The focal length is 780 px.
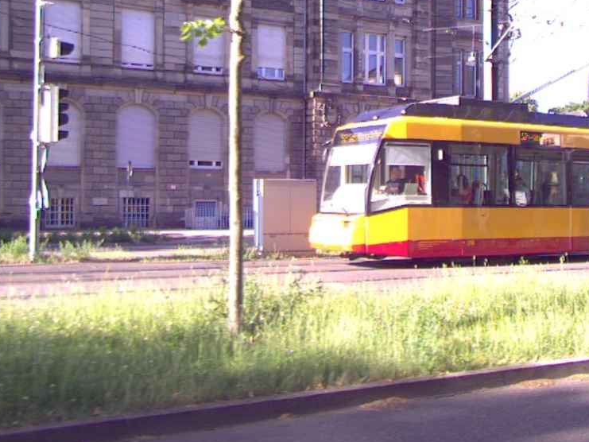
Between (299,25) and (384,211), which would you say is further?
(299,25)

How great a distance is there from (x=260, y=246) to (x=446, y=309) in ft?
30.5

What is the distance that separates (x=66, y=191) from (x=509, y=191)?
22.7 m

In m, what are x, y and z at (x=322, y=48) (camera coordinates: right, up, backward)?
(1.46, 8.62, -40.44)

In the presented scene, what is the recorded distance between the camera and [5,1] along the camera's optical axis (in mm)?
34395

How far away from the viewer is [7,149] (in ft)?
113

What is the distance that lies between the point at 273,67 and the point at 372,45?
226 inches

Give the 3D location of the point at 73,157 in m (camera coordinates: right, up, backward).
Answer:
(-10.14, 2.82, -36.17)

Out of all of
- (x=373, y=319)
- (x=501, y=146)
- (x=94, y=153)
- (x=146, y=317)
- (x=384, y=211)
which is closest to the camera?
(x=373, y=319)

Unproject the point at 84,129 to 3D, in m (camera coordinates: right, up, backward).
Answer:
(-9.63, 4.06, -35.98)

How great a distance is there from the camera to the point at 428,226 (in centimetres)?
1588

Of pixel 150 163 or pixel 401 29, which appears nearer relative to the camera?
pixel 150 163

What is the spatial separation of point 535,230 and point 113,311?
12.0 m

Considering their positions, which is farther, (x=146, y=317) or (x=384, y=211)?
(x=384, y=211)

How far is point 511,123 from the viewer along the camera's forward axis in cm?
1675

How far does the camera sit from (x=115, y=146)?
37.0 metres

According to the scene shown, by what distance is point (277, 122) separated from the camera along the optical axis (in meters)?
40.7

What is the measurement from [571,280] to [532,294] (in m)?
1.28

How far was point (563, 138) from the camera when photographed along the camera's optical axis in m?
17.5

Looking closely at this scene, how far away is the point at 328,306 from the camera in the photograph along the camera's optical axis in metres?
7.89

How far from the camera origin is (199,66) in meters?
38.6

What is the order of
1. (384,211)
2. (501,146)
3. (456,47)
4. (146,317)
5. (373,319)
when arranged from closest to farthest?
(373,319), (146,317), (384,211), (501,146), (456,47)

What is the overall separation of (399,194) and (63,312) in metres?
9.61
